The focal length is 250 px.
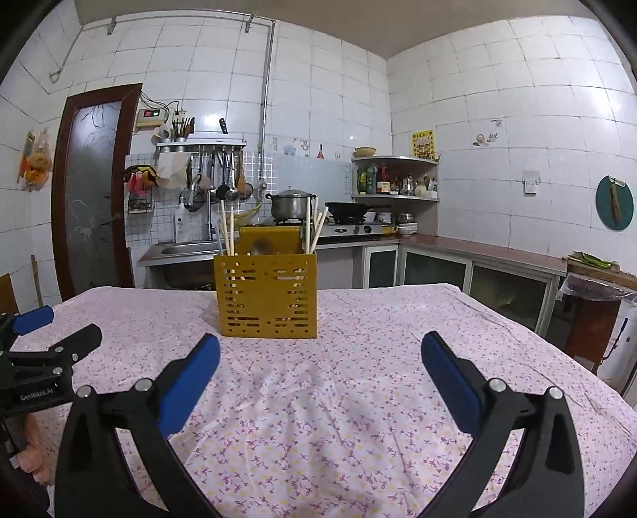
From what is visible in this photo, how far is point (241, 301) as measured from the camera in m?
0.347

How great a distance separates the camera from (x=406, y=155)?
206.6 cm

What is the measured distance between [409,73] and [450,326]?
8.343 feet

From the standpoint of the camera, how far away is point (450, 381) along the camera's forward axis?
75 mm

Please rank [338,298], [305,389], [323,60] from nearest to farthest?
[305,389] → [338,298] → [323,60]

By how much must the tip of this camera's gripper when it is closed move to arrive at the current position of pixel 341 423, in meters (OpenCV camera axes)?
(0.020, 0.115, 0.064)

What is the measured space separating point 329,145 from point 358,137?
0.342 metres

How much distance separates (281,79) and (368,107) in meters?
0.896

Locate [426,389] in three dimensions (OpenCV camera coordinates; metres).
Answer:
(0.121, 0.143, 0.228)

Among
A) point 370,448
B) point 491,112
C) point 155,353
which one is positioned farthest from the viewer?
point 491,112

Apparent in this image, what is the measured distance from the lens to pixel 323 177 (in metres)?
1.868

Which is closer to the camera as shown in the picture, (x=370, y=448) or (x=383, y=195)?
(x=370, y=448)

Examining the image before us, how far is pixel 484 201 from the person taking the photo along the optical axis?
149.4cm

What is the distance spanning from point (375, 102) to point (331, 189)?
108.7 cm

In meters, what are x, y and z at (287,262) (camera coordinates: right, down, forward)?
(-0.044, 0.001, 0.341)

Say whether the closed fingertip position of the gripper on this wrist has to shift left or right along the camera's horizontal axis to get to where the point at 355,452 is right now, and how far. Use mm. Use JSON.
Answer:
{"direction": "right", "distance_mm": 29}

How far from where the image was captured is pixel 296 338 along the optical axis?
14.24 inches

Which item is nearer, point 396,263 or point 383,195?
point 396,263

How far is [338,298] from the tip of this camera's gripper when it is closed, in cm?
39.5

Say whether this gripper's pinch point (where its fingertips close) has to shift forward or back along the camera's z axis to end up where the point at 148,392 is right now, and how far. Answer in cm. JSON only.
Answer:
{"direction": "back", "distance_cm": 7.1}

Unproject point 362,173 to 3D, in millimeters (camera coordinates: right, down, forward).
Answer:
(374, -754, 1978)

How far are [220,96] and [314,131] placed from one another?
0.788 m

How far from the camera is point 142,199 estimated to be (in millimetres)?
1078

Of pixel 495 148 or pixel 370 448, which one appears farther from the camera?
pixel 495 148

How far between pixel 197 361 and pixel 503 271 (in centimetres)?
131.9

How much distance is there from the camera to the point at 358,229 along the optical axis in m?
1.480

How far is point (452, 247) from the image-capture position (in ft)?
4.309
